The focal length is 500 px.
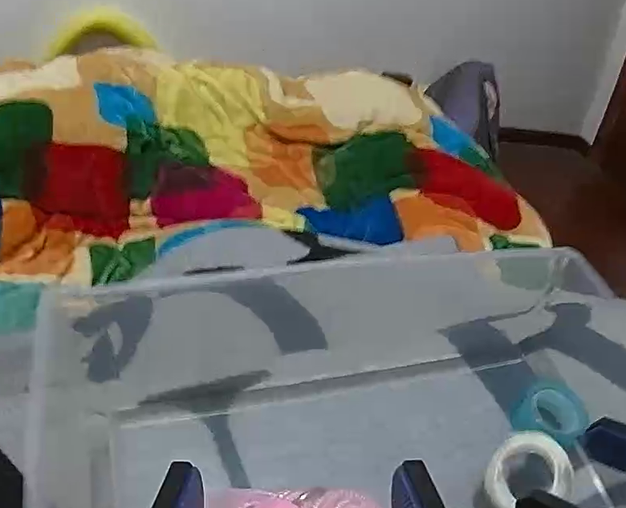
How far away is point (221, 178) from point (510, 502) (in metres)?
0.577

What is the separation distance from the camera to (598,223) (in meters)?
1.747

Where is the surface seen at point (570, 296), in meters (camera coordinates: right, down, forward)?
(0.138, 0.018, 0.239)

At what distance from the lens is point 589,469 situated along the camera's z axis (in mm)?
214

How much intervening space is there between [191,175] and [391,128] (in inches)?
12.31

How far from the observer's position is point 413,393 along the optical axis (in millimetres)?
242

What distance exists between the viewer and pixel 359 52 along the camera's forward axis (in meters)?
1.676

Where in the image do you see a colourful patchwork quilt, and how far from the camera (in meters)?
[180,153], 0.675 meters

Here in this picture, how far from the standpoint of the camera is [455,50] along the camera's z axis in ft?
5.811

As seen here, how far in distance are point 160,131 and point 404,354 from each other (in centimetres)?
54.8

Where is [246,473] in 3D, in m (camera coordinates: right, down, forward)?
(-0.029, 0.094, 0.195)

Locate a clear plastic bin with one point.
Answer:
[300, 313]

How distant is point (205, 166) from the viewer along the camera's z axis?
0.685m

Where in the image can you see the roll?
(529, 470)

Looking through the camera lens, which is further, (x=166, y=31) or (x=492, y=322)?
(x=166, y=31)

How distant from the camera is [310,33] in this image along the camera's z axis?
1577 mm

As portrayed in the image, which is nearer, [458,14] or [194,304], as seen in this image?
[194,304]

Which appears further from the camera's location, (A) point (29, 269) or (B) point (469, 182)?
(B) point (469, 182)

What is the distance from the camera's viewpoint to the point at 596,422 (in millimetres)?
155

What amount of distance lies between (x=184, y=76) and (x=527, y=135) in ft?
6.199
